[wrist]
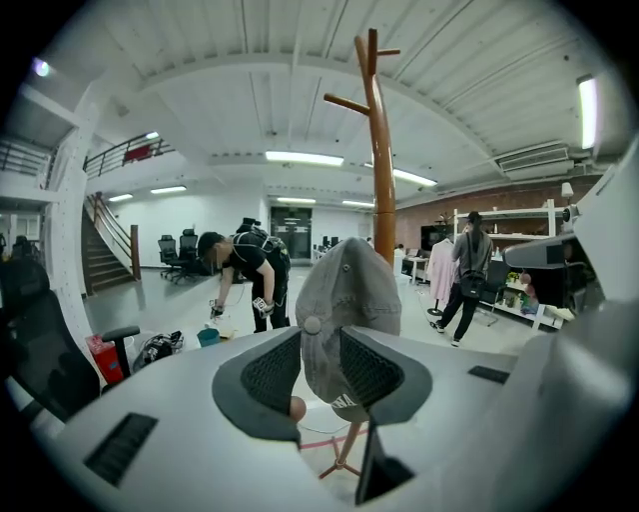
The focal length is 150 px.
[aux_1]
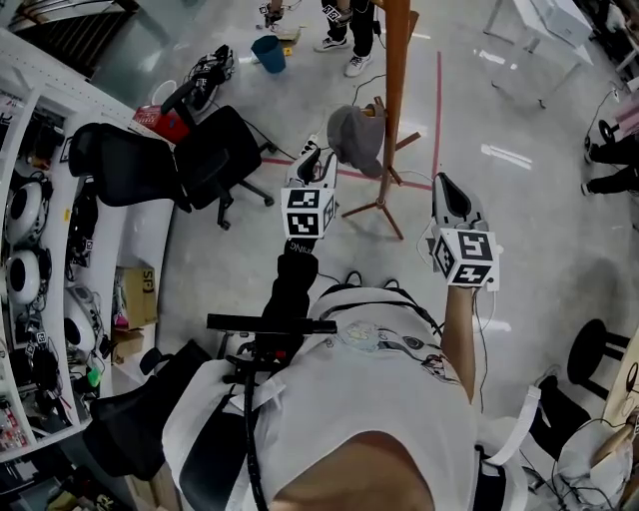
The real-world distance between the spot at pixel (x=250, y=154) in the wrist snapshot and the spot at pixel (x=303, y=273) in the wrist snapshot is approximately 3.38 m.
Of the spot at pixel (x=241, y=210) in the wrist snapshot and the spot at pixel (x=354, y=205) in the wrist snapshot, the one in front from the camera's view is the spot at pixel (x=241, y=210) in the wrist snapshot.
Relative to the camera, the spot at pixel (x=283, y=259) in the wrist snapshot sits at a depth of 1.28 m.
